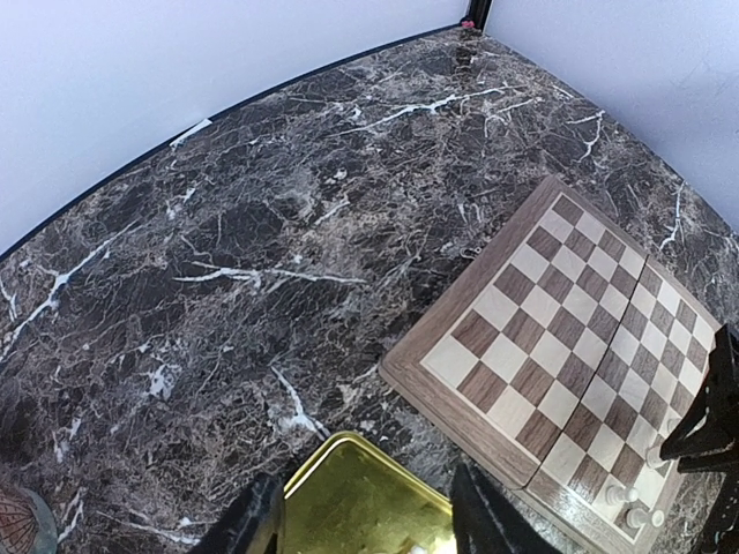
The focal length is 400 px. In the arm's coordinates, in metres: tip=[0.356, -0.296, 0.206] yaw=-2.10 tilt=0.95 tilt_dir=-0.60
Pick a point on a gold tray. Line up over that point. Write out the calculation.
Gold tray: pixel (352, 502)
Going straight down, the gripper lands at: (343, 489)
Error right in the image: about 0.006 m
Error up in the image: about -0.010 m
Image right, in the arm's axes = (cos(yaw), sin(yaw)) = (cos(-2.10), sin(-2.10)) = (-0.505, -0.863)
Image up, in the arm's axes = (-sin(yaw), cos(yaw)) = (0.863, -0.505)
Move = error right * image right + error up * image up = 0.006 * (-0.505, -0.863) + (-0.010) * (0.863, -0.505) = (-0.012, 0.000) m
New position = tip + move = (0.356, -0.296) + (-0.012, 0.000) = (0.344, -0.296) m
Distance to move = sqrt((-0.012)^2 + 0.000^2) = 0.012 m
Lined up before the move (within 0.02 m)? 0.012 < 0.02, so yes
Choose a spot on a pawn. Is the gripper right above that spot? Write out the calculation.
Pawn: pixel (617, 495)
Going straight down, the gripper lands at: (343, 489)
Error right in the image: about 0.204 m
Error up in the image: about -0.030 m
Image right, in the arm's axes = (cos(yaw), sin(yaw)) = (cos(-2.10), sin(-2.10)) = (-0.505, -0.863)
Image up, in the arm's axes = (-sin(yaw), cos(yaw)) = (0.863, -0.505)
Move = error right * image right + error up * image up = 0.204 * (-0.505, -0.863) + (-0.030) * (0.863, -0.505) = (-0.129, -0.161) m
New position = tip + move = (0.356, -0.296) + (-0.129, -0.161) = (0.227, -0.457) m
Distance to move = sqrt((-0.129)^2 + (-0.161)^2) = 0.206 m
Lined up (within 0.02 m)? 0.206 >= 0.02, so no
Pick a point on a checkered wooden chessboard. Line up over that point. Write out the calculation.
Checkered wooden chessboard: pixel (558, 360)
Going straight down, the gripper lands at: (343, 489)
Error right in the image: about 0.170 m
Error up in the image: about 0.087 m
Image right, in the arm's axes = (cos(yaw), sin(yaw)) = (cos(-2.10), sin(-2.10)) = (-0.505, -0.863)
Image up, in the arm's axes = (-sin(yaw), cos(yaw)) = (0.863, -0.505)
Move = error right * image right + error up * image up = 0.170 * (-0.505, -0.863) + 0.087 * (0.863, -0.505) = (-0.011, -0.191) m
New position = tip + move = (0.356, -0.296) + (-0.011, -0.191) = (0.345, -0.487) m
Distance to move = sqrt((-0.011)^2 + (-0.191)^2) = 0.191 m
Lined up before the move (within 0.02 m)? 0.191 >= 0.02, so no
